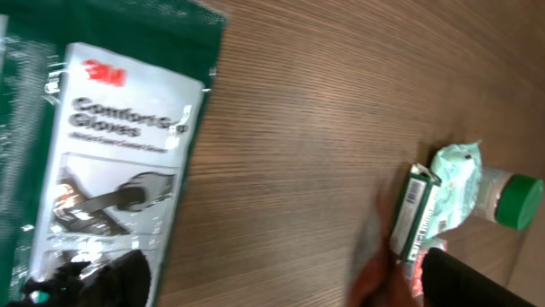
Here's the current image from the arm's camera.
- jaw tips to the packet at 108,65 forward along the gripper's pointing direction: 6.1 centimetres
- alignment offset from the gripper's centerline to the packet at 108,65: left 7.7 centimetres; up 5.5 centimetres
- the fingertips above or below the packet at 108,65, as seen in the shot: below
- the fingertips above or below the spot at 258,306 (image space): above
